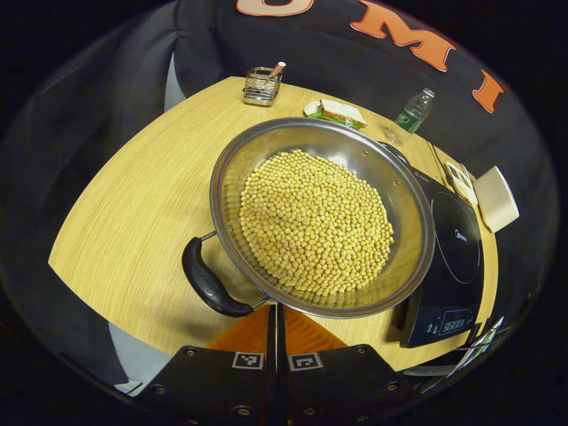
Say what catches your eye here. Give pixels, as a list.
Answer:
- induction cooktop (451,248)

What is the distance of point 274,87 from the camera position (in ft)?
1.035

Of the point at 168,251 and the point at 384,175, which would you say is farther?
the point at 384,175

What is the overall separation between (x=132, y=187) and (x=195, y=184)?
0.291 ft

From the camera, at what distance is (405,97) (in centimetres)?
47.0

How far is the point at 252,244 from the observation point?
0.173 m

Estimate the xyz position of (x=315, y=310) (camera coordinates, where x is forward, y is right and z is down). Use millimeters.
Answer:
(113, 23, 76)

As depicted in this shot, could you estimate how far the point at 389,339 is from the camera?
0.161 m

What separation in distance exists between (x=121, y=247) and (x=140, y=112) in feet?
2.075

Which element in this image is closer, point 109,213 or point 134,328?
point 134,328

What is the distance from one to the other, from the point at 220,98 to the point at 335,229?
0.403 meters

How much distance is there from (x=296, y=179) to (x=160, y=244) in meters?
0.176

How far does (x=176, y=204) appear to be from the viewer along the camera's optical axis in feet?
0.628

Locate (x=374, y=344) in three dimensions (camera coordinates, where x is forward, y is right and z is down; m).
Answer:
(0.157, 0.114, 0.179)

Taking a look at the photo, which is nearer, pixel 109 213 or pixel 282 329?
pixel 282 329

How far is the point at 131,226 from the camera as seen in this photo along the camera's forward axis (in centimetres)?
16.0

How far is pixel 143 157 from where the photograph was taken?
8.31 inches

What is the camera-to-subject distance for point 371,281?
17.5cm
